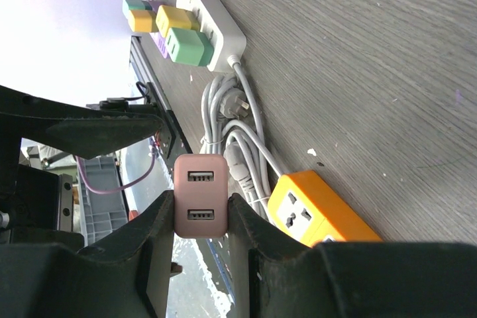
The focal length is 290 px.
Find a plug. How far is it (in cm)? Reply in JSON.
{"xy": [201, 169], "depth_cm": 13.4}
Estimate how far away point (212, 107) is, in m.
0.33
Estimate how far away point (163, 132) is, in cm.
60.7
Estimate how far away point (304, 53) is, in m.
0.25
